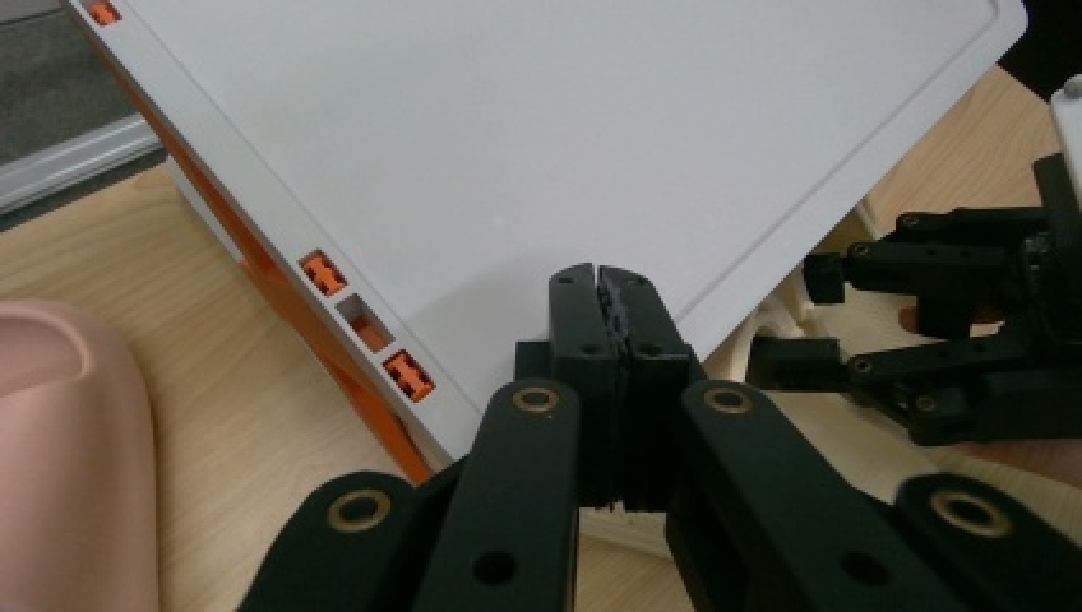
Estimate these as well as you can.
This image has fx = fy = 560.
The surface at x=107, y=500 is 1.3 inches above the table.
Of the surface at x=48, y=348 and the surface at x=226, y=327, the surface at x=48, y=348 is higher.
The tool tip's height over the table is 6.8 inches.
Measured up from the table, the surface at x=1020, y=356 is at 5.5 inches.
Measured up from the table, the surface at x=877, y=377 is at 4.6 inches.
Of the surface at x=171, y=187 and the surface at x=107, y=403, the surface at x=171, y=187 is lower.
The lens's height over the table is 10.7 inches.
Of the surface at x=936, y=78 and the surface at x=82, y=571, the surface at x=82, y=571 is lower.
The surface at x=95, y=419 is 1.5 inches above the table.
